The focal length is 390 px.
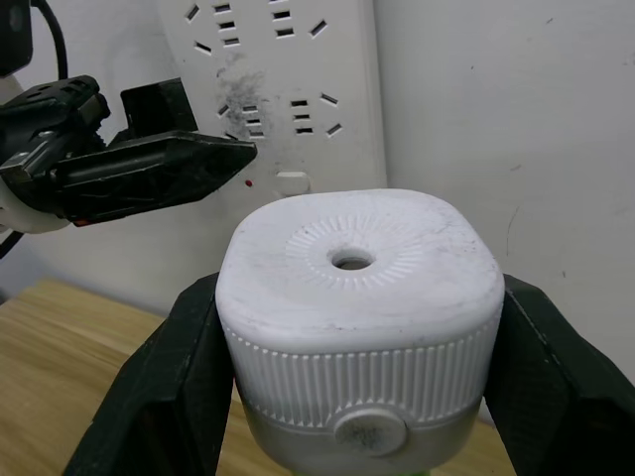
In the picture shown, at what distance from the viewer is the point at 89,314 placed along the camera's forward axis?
0.437 meters

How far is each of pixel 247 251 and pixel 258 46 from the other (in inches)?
4.82

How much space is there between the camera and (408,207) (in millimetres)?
96

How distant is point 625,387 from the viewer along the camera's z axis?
0.191ft

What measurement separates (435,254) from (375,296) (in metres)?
0.019

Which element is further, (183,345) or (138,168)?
(138,168)

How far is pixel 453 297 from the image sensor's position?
0.212 ft

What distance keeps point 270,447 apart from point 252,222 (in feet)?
0.163

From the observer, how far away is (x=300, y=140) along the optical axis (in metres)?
0.188

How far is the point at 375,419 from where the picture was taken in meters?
0.068

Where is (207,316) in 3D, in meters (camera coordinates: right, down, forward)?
(-0.021, 0.015, 0.073)

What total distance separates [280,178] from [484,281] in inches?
5.88

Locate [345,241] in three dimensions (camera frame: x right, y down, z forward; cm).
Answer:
(0.6, 0.1, 8.6)

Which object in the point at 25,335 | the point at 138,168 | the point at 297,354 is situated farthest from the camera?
the point at 25,335

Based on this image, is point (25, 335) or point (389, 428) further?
point (25, 335)

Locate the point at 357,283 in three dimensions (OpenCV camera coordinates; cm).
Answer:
(0.7, 0.8, 7.0)

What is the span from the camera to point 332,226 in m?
0.091

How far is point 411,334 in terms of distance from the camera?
0.202 feet

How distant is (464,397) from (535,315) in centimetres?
2.0

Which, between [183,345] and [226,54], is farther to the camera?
[226,54]

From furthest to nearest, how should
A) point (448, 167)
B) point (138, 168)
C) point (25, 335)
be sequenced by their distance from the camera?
point (25, 335)
point (448, 167)
point (138, 168)

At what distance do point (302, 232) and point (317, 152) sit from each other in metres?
0.109

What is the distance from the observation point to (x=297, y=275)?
73 mm
